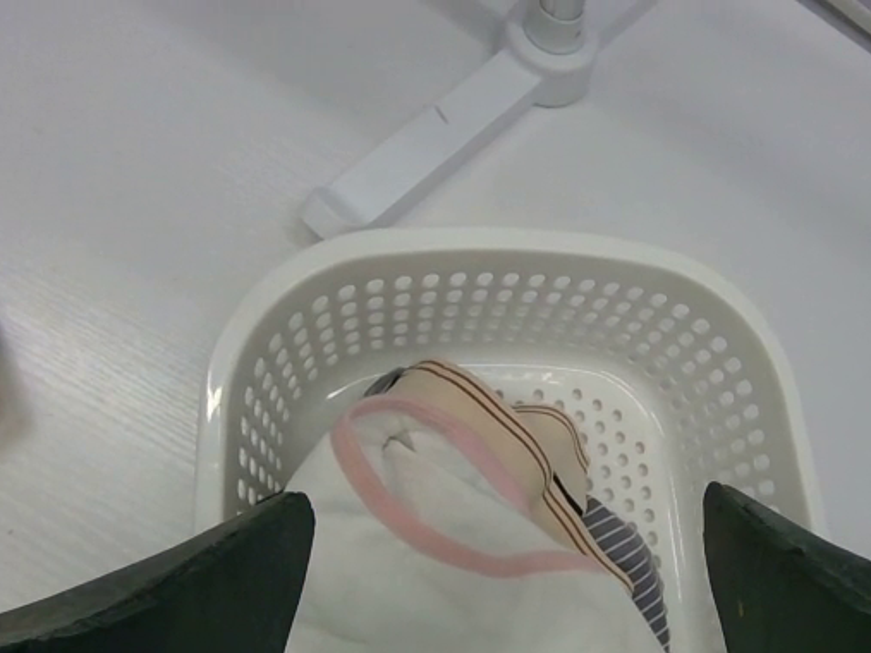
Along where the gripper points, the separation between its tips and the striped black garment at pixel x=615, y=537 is 3.1 inches.
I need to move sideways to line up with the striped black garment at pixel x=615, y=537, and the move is 1.8 inches to the right.
